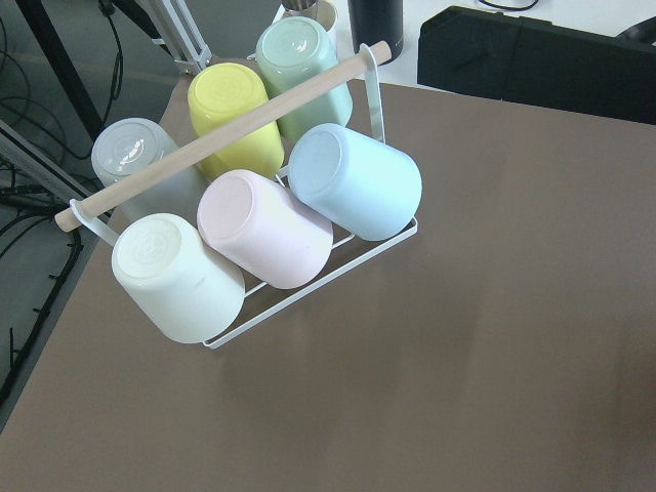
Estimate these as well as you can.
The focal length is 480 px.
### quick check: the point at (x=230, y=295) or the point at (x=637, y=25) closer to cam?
The point at (x=230, y=295)

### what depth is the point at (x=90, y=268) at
494 mm

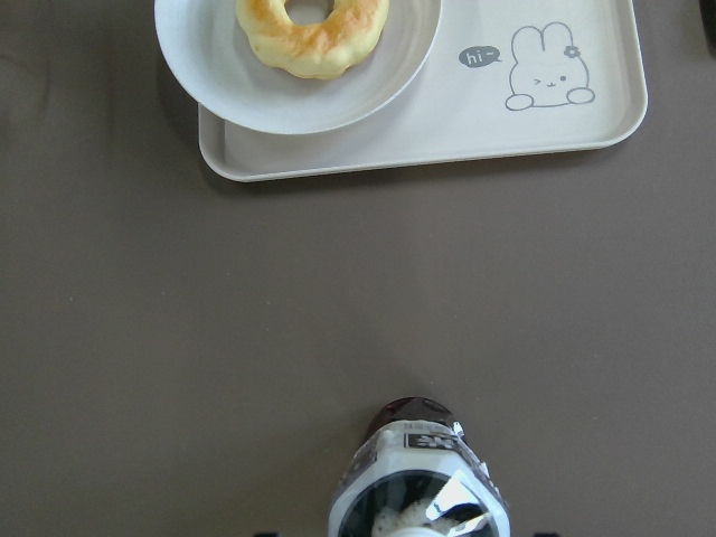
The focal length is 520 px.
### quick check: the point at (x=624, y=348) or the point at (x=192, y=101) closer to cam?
The point at (x=624, y=348)

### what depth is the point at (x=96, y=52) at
405 mm

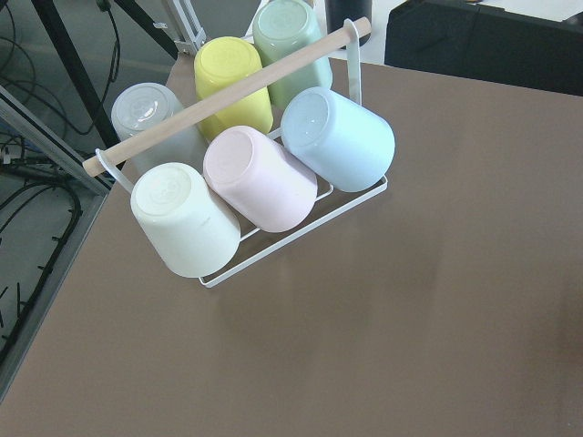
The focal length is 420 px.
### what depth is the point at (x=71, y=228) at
1370 mm

